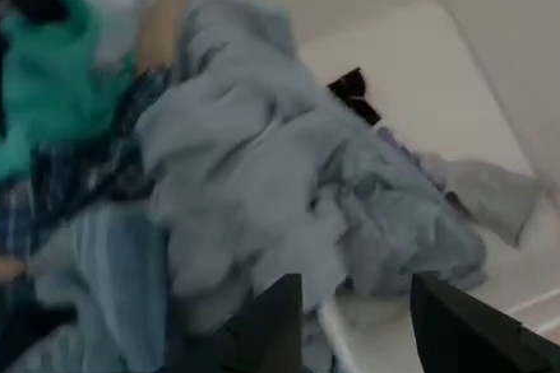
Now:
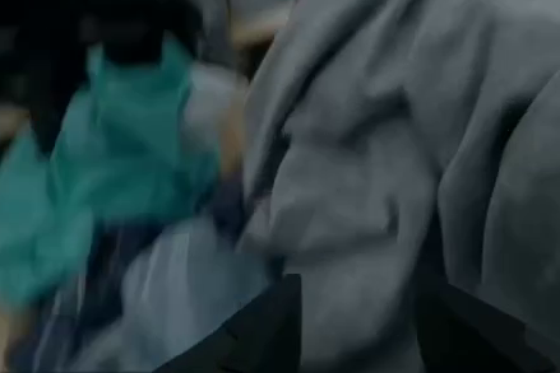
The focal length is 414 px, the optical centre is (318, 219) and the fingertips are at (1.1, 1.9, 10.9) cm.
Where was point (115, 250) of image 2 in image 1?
[52, 173]
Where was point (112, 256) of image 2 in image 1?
[51, 176]
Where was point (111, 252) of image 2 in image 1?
[49, 173]
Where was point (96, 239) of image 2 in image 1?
[33, 158]
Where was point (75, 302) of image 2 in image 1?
[29, 205]
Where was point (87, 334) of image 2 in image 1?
[43, 232]
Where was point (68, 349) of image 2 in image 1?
[30, 238]
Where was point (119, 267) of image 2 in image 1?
[58, 188]
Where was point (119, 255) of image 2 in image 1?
[56, 177]
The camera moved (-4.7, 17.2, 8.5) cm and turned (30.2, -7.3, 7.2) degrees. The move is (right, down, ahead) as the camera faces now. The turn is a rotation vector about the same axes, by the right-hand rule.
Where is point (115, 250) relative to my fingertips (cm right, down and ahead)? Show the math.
Match in image 1: (52, 173)
Lens distortion: small
Without the rotation = (52, 173) rotated by (-30.2, 7.3, -7.2) degrees = (109, 430)
Parallax in y = 430 - 250 = 180 px
Pixels from centre = 430 - 219 = 211 px
Depth = (focal length * move down - pixels from centre * move ahead) / parallax = (414 * 17.2 - 211 * 8.5) / 180 = (7120.8 - 1793.5) / 180 = 5327.3 / 180 = 29.6 cm
Right of the camera = (x - centre x) * depth / focal length = (115 - 318) * 29.6 / 414 = -14.5 cm
Down from the camera = (y - centre y) * depth / focal length = (250 - 219) * 29.6 / 414 = 2.2 cm
Offset = (right, down, depth) - fingertips = (-14.5, 2.2, 29.6) - (1.1, 1.9, 10.9) = (-15.6, 0.3, 18.7) cm
If I closed now, would that point be between the fingertips? no
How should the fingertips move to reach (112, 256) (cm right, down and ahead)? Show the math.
Match in image 1: (51, 176)
Lens distortion: small
Without the rotation = (51, 176) rotated by (-30.2, 7.3, -7.2) degrees = (108, 434)
Parallax in y = 434 - 256 = 178 px
Pixels from centre = 434 - 219 = 215 px
Depth = (focal length * move down - pixels from centre * move ahead) / parallax = (414 * 17.2 - 215 * 8.5) / 178 = (7120.8 - 1827.5) / 178 = 5293.3 / 178 = 29.7 cm
Right of the camera = (x - centre x) * depth / focal length = (112 - 318) * 29.7 / 414 = -14.8 cm
Down from the camera = (y - centre y) * depth / focal length = (256 - 219) * 29.7 / 414 = 2.7 cm
Offset = (right, down, depth) - fingertips = (-14.8, 2.7, 29.7) - (1.1, 1.9, 10.9) = (-15.9, 0.8, 18.8) cm
If I closed now, would that point be between the fingertips? no
